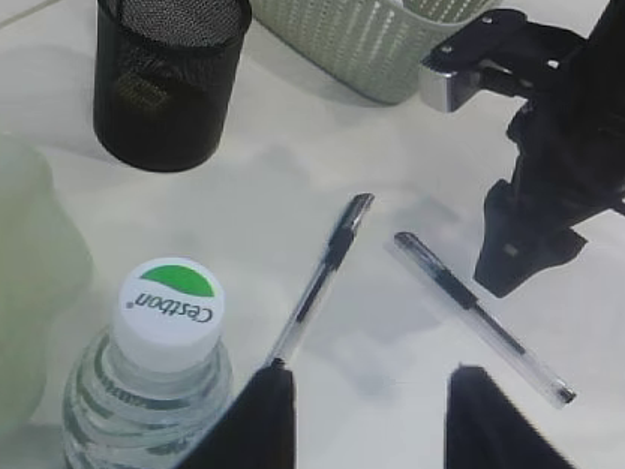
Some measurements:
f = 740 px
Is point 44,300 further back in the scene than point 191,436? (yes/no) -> yes
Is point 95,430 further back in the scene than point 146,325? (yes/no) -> yes
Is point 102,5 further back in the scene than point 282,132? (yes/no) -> no
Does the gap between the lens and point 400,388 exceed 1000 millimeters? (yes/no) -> no
